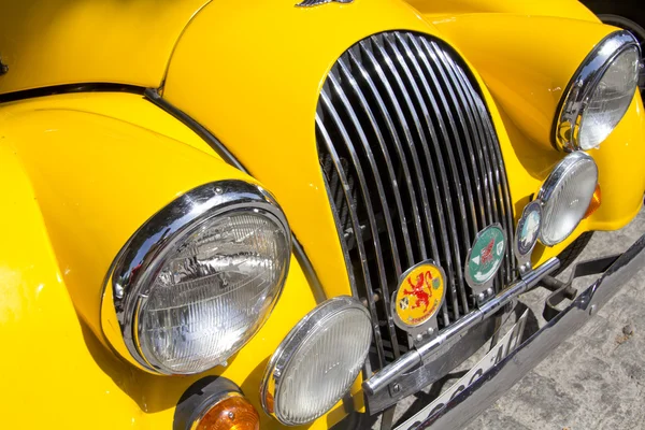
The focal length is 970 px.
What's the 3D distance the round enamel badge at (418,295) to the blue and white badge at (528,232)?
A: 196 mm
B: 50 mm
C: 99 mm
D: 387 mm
A: 196 mm

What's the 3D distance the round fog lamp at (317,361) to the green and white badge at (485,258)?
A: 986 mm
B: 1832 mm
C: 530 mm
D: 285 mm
D: 285 mm

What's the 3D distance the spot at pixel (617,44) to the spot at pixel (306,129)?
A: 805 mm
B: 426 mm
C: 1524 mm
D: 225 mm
B: 426 mm

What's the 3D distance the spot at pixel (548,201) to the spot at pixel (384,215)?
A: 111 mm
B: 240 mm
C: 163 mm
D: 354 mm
B: 240 mm

